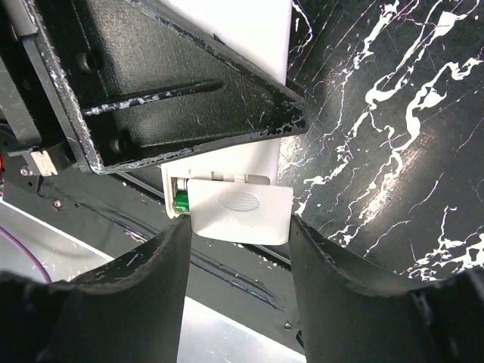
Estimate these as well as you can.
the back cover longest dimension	4.7 centimetres
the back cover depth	13.5 centimetres
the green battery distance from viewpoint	14.3 centimetres
